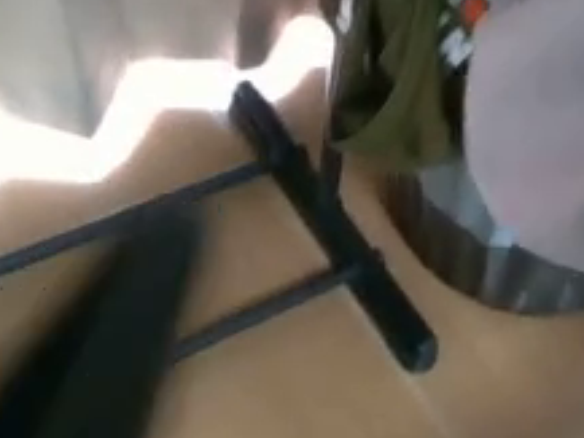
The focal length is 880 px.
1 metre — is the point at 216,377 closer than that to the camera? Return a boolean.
true
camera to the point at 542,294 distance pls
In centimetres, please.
Looks like 83.3 centimetres.
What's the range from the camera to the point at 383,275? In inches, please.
The camera is 35.1 inches from the point at 383,275.
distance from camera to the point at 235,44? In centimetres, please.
Approximately 99.5 centimetres.
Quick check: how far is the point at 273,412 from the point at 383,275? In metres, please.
That's roughly 0.178 metres.
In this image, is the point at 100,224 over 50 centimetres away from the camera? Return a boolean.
true
